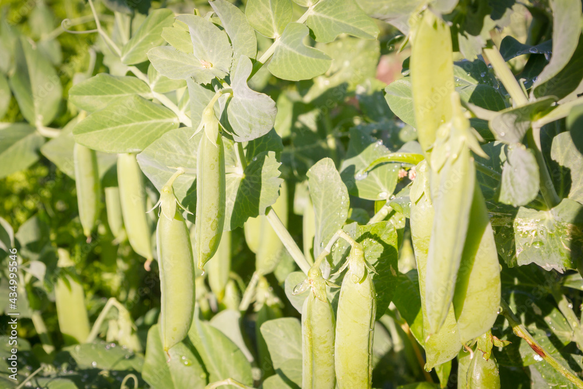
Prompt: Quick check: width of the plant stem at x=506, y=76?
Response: My estimate is 0.5cm.

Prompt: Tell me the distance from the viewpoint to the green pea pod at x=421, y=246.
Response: It's 18.8cm away.

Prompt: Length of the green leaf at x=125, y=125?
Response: Around 5.6cm, longest side.

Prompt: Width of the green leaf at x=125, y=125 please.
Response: It's about 3.0cm across.

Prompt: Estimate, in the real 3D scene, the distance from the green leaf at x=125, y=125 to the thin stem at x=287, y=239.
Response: Looks like 11.0cm.

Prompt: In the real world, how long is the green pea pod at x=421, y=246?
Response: close to 7.7cm

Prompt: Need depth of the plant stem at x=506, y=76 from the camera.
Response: Its depth is about 18.0cm.

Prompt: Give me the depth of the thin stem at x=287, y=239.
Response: It's roughly 24.8cm from the lens.

